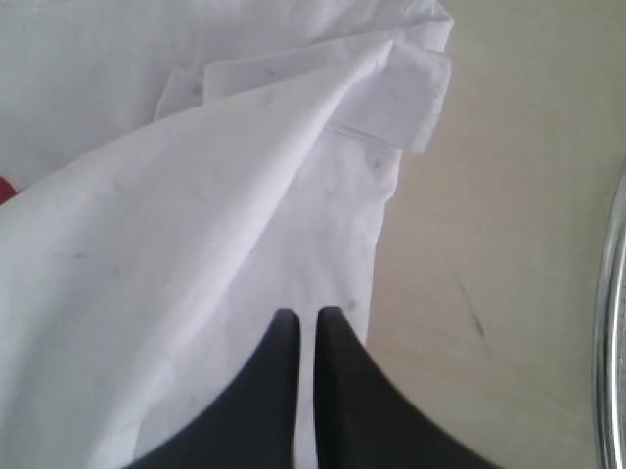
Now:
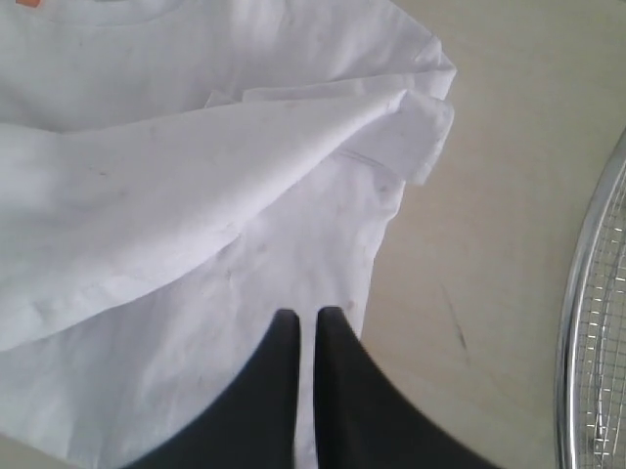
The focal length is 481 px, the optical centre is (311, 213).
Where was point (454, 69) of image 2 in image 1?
[451, 20]
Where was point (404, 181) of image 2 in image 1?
[400, 150]
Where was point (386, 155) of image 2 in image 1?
[378, 127]
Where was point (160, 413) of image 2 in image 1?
[151, 435]
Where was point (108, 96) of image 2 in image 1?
[58, 86]
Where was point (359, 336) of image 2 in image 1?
[364, 339]
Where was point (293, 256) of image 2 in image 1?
[283, 250]
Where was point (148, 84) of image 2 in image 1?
[101, 68]
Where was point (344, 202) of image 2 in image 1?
[335, 185]
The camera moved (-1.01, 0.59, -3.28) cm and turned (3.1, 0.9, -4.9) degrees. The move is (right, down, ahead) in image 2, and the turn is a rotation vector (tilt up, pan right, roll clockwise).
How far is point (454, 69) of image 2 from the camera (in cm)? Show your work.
Match in image 1: (451, 20)
Lens distortion: small
Without the rotation = (451, 20) rotated by (-3.1, -0.9, 4.9) degrees = (455, 62)
Shift in y = 62 - 69 = -7 px, too small to triangulate
Estimated depth ≈ 27.6 cm
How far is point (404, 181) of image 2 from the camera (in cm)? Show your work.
Match in image 1: (400, 150)
Lens distortion: small
Without the rotation = (400, 150) rotated by (-3.1, -0.9, 4.9) degrees = (396, 184)
Shift in x = 396 - 404 = -8 px, too small to triangulate
Estimated depth ≈ 27.2 cm
